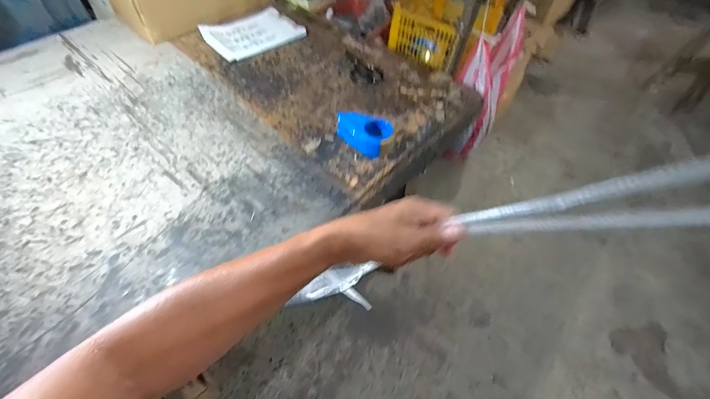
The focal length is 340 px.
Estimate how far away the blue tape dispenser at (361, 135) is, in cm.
93.0
